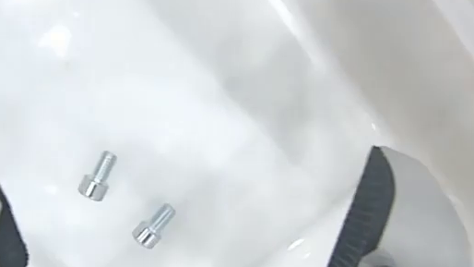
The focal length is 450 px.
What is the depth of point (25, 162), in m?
0.210
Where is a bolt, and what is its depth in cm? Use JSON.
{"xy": [149, 230], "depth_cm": 22.1}
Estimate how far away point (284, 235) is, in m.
0.229
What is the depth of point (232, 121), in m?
0.209
